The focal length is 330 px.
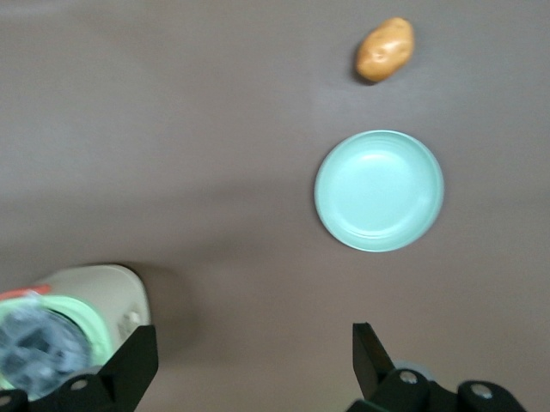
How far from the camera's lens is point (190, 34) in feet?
1.742

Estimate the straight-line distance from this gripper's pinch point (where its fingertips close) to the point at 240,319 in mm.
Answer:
497

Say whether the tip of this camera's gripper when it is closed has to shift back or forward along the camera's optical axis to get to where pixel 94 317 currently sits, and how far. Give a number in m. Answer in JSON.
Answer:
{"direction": "forward", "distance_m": 0.302}

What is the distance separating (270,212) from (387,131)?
0.233 m

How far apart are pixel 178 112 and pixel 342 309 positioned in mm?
451

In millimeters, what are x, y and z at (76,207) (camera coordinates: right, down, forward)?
(-369, 1, 598)

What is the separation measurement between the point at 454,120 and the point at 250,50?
34.7 centimetres

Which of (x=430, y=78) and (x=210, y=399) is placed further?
(x=210, y=399)

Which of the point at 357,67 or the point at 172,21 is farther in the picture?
the point at 172,21

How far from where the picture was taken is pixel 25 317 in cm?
44.1

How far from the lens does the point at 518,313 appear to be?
1.921ft

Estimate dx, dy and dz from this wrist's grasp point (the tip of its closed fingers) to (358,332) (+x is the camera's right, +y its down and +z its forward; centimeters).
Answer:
(4.1, -0.4, -2.6)

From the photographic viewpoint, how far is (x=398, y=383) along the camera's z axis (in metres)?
0.092

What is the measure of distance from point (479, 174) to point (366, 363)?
536mm

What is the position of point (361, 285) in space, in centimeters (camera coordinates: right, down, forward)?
(14.8, 14.2, 59.3)

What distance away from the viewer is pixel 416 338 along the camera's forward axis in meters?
0.606

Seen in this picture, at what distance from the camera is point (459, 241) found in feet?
1.861

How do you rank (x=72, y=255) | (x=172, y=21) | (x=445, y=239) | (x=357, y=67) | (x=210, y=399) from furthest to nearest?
1. (x=210, y=399)
2. (x=72, y=255)
3. (x=445, y=239)
4. (x=172, y=21)
5. (x=357, y=67)

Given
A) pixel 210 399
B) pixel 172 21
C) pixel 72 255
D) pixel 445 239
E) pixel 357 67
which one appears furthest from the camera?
pixel 210 399

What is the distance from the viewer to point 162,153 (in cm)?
57.0

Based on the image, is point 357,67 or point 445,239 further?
point 445,239

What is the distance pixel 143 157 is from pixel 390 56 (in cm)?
42.9

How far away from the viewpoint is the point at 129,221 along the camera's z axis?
1.959 ft

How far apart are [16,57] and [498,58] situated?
0.786 m

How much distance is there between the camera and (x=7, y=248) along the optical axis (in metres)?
0.622

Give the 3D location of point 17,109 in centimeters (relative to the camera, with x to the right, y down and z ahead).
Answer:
(-45.5, -17.0, 57.1)

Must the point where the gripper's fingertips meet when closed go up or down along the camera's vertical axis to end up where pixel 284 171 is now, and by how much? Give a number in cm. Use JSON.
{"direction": "up", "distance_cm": 11.3}
